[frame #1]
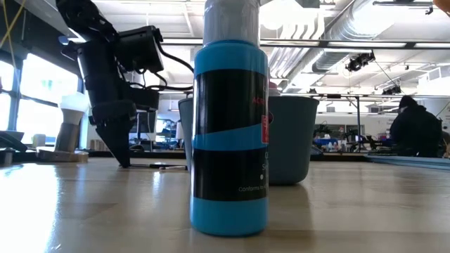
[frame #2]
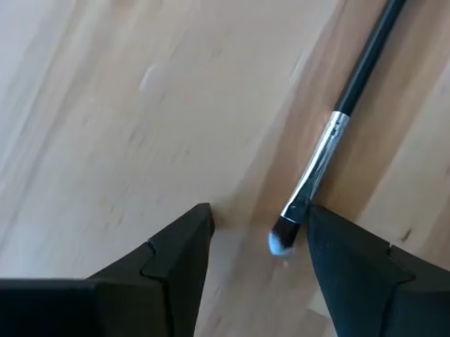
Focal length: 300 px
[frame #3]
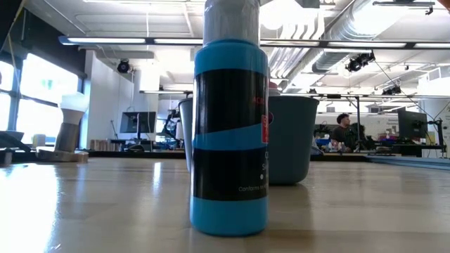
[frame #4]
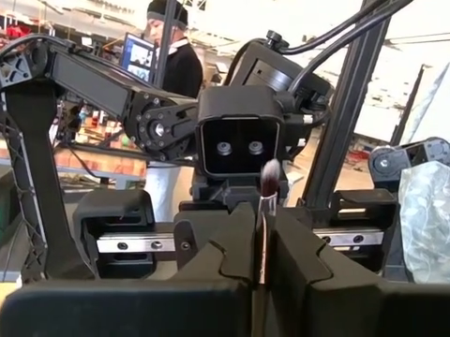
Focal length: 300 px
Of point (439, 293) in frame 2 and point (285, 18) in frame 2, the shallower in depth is point (439, 293) in frame 2.
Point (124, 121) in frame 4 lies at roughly 0.294 metres from the camera.
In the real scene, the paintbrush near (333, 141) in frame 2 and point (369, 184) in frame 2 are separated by 0.019 metres, point to point.
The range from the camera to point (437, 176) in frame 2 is 0.099 metres.
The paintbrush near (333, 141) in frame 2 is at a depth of 0.099 metres.
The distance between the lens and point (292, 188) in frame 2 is 0.101 metres.
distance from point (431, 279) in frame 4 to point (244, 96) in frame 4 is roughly 2.171 metres
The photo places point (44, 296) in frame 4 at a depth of 0.034 metres.
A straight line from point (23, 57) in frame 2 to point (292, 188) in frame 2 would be 0.099 metres long.
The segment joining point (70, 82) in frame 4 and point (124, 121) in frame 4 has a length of 0.089 metres.
